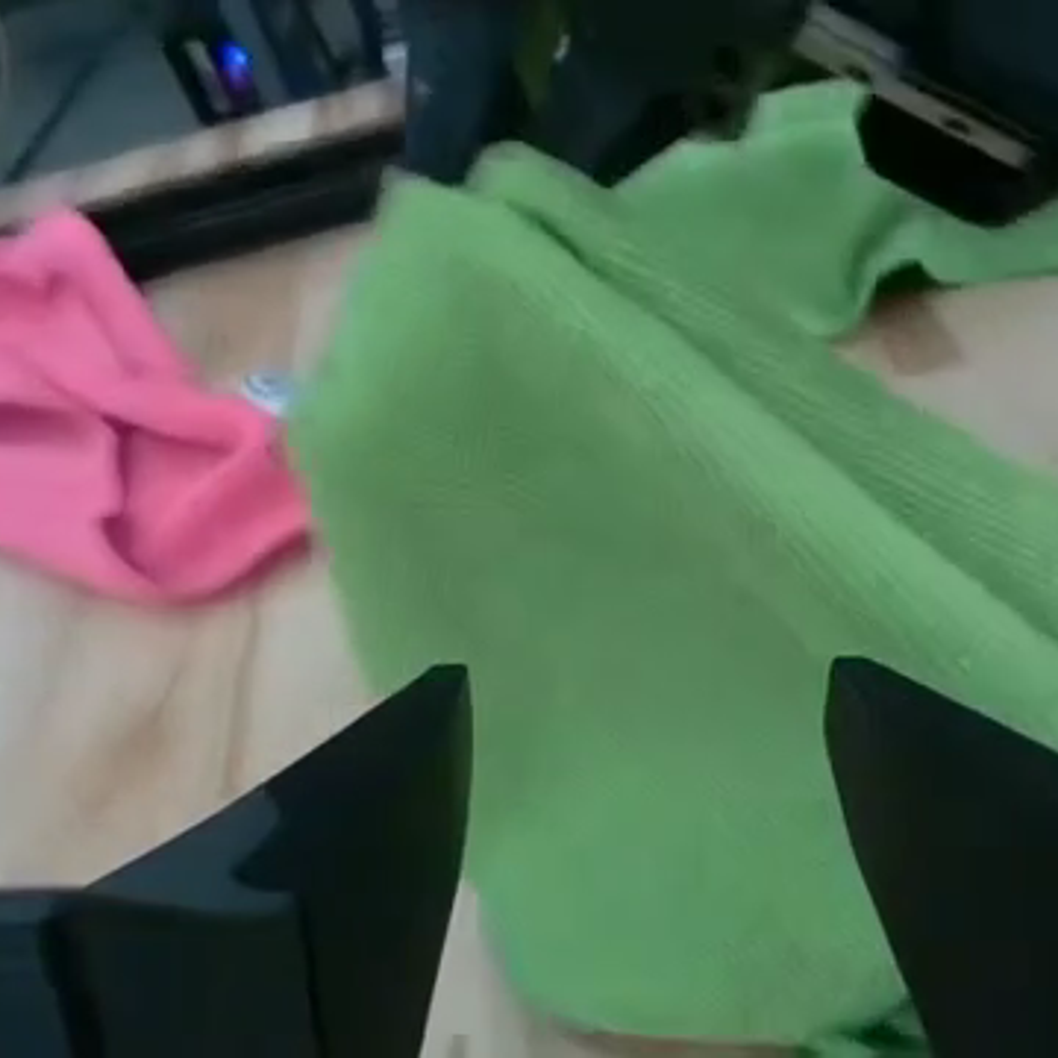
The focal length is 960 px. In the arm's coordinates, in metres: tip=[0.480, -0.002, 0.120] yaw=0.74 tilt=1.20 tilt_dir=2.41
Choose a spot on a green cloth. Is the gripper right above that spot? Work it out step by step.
Green cloth: at (615, 486)
Where the gripper would land: (737, 1039)
Gap right in the picture ~ -0.003 m
Gap up in the picture ~ 0.054 m
Picture right, in the arm's axes = (cos(yaw), sin(yaw)) = (cos(0.74), sin(0.74)) = (0.738, 0.674)
Picture up, in the arm's axes = (-sin(yaw), cos(yaw)) = (-0.674, 0.738)
Move = gap right * picture right + gap up * picture up = -0.003 * (0.738, 0.674) + 0.054 * (-0.674, 0.738) = (-0.039, 0.038) m
New position = tip + move = (0.480, -0.002) + (-0.039, 0.038) = (0.441, 0.036) m
Distance to move = sqrt((-0.039)**2 + 0.038**2) = 0.054 m
Lined up (within 0.02 m)? 0.054 >= 0.02, so no
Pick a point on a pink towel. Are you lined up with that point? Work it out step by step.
Pink towel: at (22, 409)
Where the gripper would land: (737, 1039)
Gap right in the picture ~ -0.260 m
Gap up in the picture ~ 0.259 m
Picture right, in the arm's axes = (cos(yaw), sin(yaw)) = (cos(0.74), sin(0.74)) = (0.738, 0.674)
Picture up, in the arm's axes = (-sin(yaw), cos(yaw)) = (-0.674, 0.738)
Move = gap right * picture right + gap up * picture up = -0.260 * (0.738, 0.674) + 0.259 * (-0.674, 0.738) = (-0.366, 0.016) m
New position = tip + move = (0.480, -0.002) + (-0.366, 0.016) = (0.114, 0.014) m
Distance to move = sqrt((-0.366)**2 + 0.016**2) = 0.366 m
Lined up (within 0.02 m)? 0.366 >= 0.02, so no
